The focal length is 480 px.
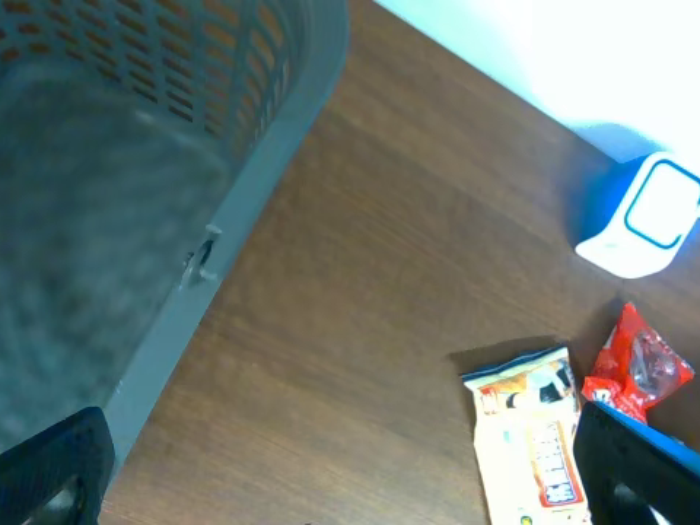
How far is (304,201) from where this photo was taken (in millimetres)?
502

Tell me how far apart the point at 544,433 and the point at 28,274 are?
522 millimetres

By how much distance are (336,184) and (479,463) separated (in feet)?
1.109

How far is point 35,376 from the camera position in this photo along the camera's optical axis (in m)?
0.399

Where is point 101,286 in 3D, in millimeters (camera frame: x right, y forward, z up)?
(-223, 421, -22)

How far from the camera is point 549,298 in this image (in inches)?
22.01

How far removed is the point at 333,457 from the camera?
18.60 inches

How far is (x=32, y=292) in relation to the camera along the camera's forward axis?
0.408m

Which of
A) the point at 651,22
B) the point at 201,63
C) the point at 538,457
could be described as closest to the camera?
the point at 201,63

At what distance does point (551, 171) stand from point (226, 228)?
1.645 ft

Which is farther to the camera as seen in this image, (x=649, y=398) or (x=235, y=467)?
(x=649, y=398)

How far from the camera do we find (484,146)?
0.567 m

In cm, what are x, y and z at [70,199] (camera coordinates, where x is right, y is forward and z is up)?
(-25.3, 42.4, 5.7)

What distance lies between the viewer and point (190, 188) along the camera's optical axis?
451mm

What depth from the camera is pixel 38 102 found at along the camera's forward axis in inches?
16.90

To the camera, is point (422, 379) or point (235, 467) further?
point (422, 379)

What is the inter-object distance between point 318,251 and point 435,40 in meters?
0.298
